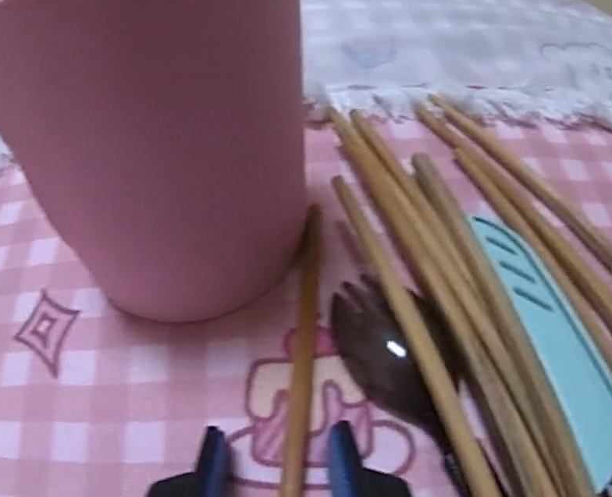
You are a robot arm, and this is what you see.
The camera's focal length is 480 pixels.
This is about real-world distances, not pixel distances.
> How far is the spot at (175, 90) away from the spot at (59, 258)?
The distance is about 4.2 in.
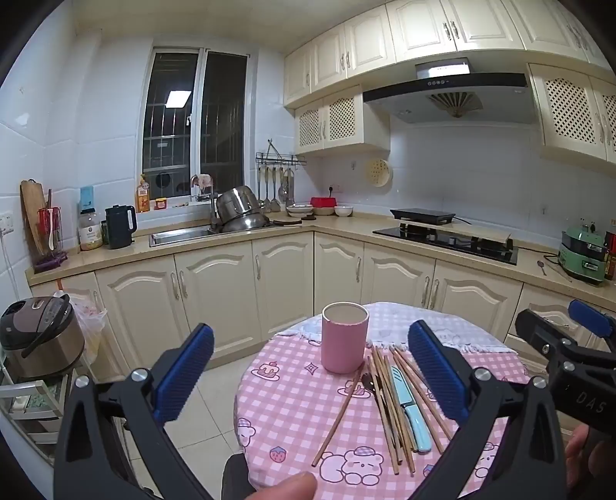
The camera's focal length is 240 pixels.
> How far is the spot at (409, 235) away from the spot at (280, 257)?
The distance is about 29.5 in.
